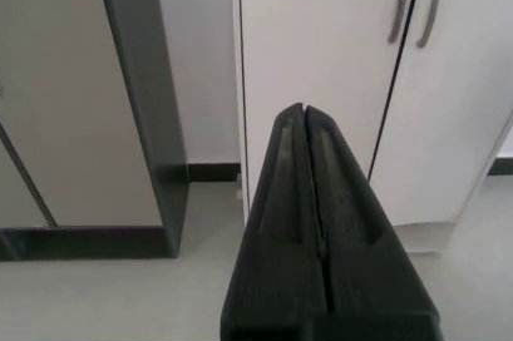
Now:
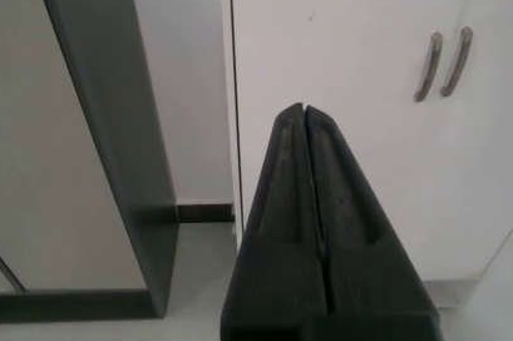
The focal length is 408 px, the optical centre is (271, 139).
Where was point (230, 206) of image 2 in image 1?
[237, 165]
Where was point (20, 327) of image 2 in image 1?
[50, 265]
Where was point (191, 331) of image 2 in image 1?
[200, 272]
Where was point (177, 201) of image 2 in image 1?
[188, 160]
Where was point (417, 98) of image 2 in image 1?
[391, 43]
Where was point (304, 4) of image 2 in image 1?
out of view
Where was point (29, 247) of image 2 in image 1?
[63, 182]
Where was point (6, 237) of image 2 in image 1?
[45, 172]
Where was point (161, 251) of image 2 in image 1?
[175, 198]
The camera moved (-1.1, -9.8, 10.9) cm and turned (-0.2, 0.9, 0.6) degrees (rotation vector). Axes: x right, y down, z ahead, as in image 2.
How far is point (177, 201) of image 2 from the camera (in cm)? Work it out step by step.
In image 1: (188, 160)
Lens distortion: small
Corrected for the turn = (188, 160) rotated by (0.2, -0.9, -0.6) degrees = (182, 160)
Disparity in y = 160 - 201 = -41 px
Pixels from centre = 160 - 139 = 21 px
Depth = (focal length · move down - pixels from centre · move ahead) / disparity = (408 · (-9.8) - 21 · 10.9) / (-41) = (-3998.4 - 228.9) / (-41) = -4227.3 / (-41) = 103.1 cm
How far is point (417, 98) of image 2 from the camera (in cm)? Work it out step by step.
In image 1: (391, 43)
Lens distortion: small
Corrected for the turn = (391, 43) rotated by (0.2, -0.9, -0.6) degrees = (383, 41)
Disparity in y = 41 - 98 = -57 px
Pixels from centre = 41 - 139 = -98 px
Depth = (focal length · move down - pixels from centre · move ahead) / disparity = (408 · (-9.8) - (-98) · 10.9) / (-57) = (-3998.4 - (-1068.2)) / (-57) = -2930.2 / (-57) = 51.4 cm
